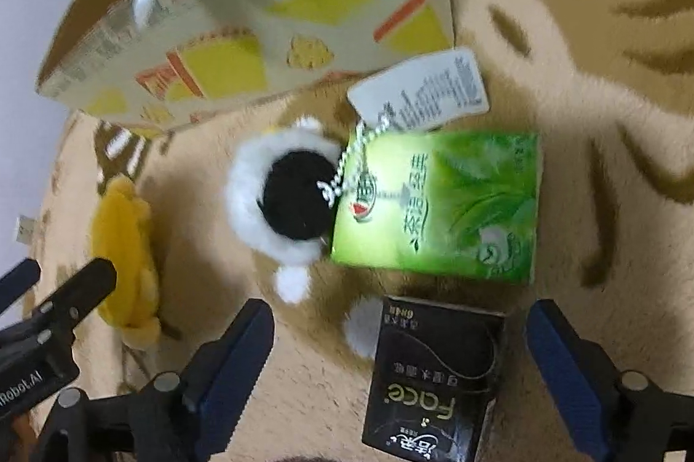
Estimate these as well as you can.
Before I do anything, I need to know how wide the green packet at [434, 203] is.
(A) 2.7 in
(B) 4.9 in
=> A
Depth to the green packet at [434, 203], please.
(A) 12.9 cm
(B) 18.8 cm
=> A
